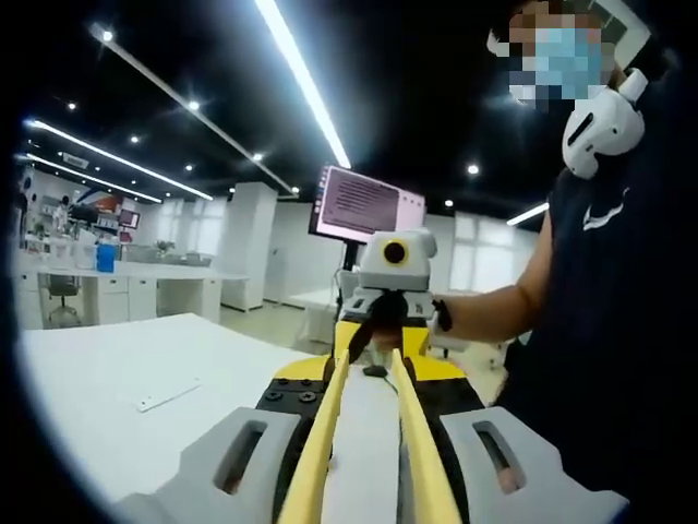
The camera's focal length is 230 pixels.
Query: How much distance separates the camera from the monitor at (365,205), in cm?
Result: 108cm
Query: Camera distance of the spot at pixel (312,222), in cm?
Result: 95cm
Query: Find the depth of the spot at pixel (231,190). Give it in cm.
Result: 462cm
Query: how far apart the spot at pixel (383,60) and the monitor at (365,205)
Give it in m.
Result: 1.69m
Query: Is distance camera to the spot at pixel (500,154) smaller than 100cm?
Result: No
